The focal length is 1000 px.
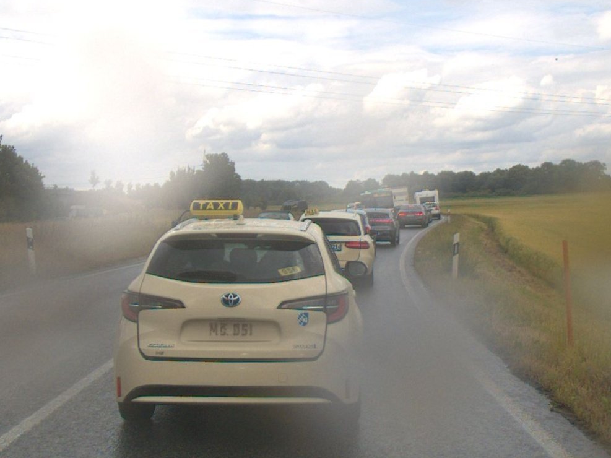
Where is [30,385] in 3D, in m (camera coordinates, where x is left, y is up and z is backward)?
(2.40, -1.30, -8.77)

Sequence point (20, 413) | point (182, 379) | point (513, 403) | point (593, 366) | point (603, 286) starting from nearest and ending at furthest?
point (182, 379)
point (20, 413)
point (513, 403)
point (593, 366)
point (603, 286)

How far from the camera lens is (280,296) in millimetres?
6348

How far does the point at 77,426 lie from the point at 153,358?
109cm

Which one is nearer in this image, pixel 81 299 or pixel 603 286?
pixel 81 299

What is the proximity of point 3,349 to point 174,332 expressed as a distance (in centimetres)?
526

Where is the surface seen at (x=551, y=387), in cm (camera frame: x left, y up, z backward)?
(-213, -130, -867)

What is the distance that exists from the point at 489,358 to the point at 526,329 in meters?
2.02

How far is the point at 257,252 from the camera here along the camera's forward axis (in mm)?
7109

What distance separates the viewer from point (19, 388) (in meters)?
8.65

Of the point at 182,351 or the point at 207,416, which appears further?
the point at 207,416

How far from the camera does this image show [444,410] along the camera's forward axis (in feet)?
25.4

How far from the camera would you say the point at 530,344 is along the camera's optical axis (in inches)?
423

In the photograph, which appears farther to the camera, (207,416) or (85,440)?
(207,416)

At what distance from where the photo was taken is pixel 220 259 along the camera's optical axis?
8.04 m

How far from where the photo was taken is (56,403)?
7.98 m

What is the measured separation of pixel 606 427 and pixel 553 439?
380mm

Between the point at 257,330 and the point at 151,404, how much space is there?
0.80 meters

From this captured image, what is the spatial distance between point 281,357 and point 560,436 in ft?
7.06

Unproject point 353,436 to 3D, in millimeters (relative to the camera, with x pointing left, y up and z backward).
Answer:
(-312, -1295, -6581)

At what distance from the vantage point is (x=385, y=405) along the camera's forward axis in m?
7.87

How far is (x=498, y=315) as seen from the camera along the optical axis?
13884 mm

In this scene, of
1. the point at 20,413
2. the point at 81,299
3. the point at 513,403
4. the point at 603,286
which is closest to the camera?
the point at 20,413
